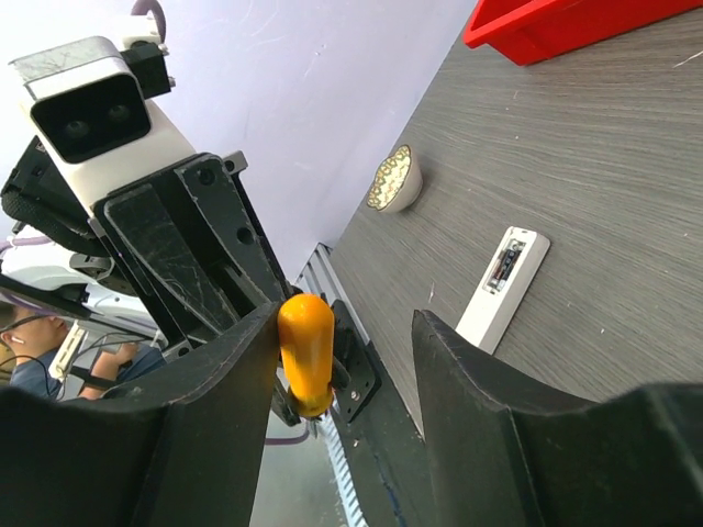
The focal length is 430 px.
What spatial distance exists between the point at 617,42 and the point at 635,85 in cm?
6.3

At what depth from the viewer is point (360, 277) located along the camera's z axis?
0.624 metres

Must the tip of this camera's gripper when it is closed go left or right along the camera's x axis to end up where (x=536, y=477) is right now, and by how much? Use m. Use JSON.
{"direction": "right", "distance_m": 0.027}

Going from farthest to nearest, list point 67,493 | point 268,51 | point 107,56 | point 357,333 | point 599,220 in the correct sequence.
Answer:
1. point 268,51
2. point 357,333
3. point 599,220
4. point 107,56
5. point 67,493

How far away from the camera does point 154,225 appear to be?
18.8 centimetres

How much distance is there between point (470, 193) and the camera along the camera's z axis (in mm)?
477

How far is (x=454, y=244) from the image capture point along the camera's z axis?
0.466 m

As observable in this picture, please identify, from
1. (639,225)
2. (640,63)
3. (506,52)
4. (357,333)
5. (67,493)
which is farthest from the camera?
(357,333)

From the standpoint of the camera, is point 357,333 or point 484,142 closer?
point 484,142

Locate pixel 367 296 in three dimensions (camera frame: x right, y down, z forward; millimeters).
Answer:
(19, 46, 585)

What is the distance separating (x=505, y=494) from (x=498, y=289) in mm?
308

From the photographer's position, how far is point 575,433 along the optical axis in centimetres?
4.5

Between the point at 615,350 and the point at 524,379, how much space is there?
0.770ft

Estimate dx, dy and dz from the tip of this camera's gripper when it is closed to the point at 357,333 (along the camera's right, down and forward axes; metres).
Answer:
(0.009, 0.073, 0.408)

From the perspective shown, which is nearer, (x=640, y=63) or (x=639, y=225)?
(x=639, y=225)

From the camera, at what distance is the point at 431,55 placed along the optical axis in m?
0.721

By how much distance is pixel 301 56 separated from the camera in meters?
0.679

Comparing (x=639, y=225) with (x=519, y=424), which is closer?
(x=519, y=424)

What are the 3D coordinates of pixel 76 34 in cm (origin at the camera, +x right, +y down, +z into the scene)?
(-37.7, -31.1, 57.9)

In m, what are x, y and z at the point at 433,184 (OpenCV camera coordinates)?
(0.103, -0.100, 0.553)

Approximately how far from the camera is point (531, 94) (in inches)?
17.94

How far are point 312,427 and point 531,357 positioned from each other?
0.335 metres

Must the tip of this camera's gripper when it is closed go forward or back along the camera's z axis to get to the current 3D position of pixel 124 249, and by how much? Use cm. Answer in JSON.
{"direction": "forward", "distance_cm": 5.1}

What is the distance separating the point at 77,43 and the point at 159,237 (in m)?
0.083

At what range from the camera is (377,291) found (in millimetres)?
569

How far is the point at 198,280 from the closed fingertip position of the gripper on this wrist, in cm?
7.7

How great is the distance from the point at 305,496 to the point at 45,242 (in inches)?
15.68
